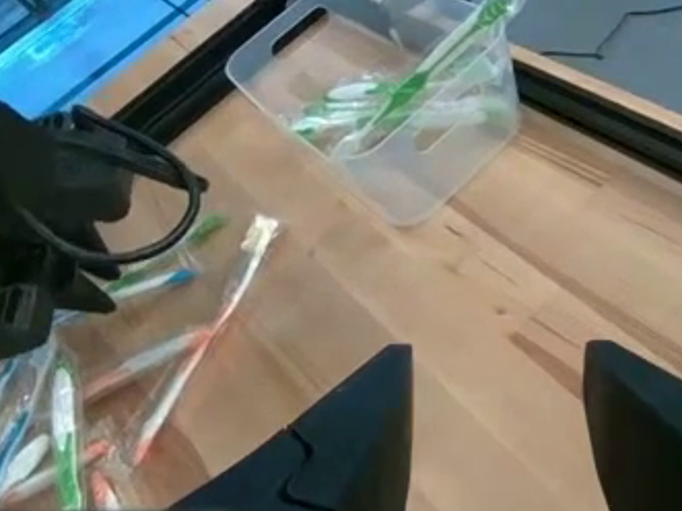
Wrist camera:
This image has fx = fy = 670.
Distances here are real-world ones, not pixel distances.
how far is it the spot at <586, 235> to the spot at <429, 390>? approximately 5.1 in
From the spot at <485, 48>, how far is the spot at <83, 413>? approximately 14.1 in
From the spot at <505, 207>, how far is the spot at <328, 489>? approximately 15.0 in
